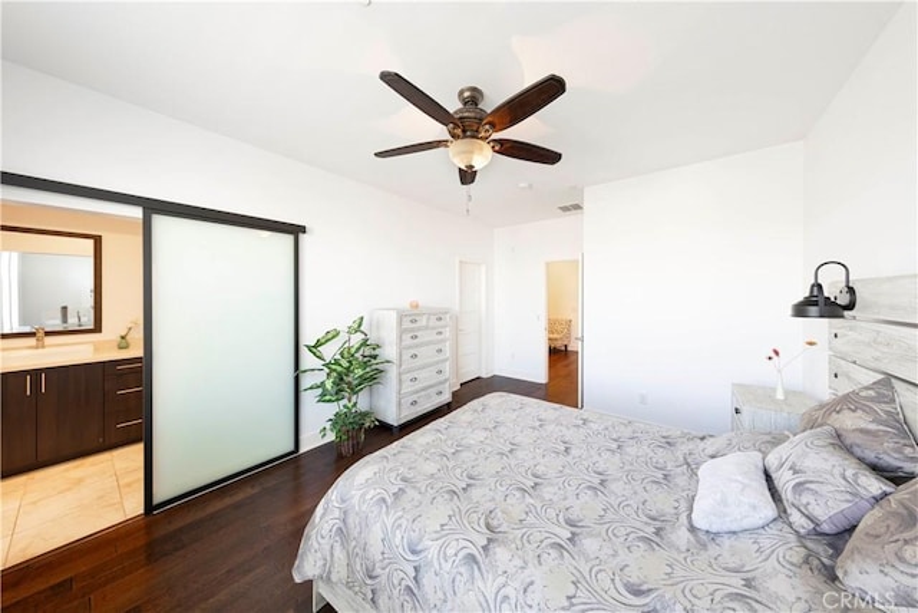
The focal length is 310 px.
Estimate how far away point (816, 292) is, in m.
1.65
